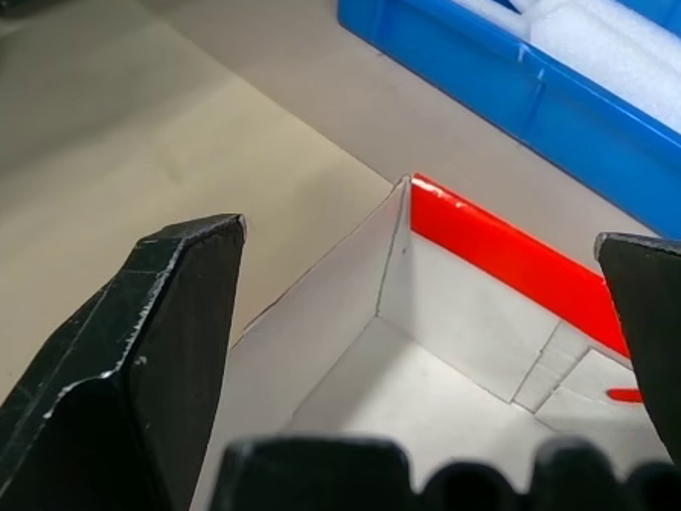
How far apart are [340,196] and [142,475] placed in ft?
0.842

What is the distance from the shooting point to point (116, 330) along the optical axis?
64 millimetres

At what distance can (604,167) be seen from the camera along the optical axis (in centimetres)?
32.3

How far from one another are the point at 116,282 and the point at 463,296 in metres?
0.167

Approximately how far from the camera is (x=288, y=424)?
0.229 m

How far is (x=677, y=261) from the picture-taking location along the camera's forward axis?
0.248ft

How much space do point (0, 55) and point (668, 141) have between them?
1.200 feet

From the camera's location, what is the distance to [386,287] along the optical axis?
0.800ft

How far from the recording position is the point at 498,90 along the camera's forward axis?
34.3 cm

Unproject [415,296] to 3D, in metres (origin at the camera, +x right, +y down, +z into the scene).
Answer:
(0.030, 0.016, 0.238)

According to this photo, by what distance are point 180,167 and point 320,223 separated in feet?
0.264

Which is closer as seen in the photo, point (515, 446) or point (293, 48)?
point (515, 446)

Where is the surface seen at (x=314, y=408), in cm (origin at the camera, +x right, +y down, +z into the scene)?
(-0.9, 5.7, 23.4)

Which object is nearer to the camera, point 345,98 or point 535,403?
point 535,403

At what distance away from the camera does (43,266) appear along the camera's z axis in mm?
270

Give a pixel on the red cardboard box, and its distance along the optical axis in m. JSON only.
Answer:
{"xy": [505, 260], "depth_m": 0.198}

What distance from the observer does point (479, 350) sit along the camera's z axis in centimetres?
23.4
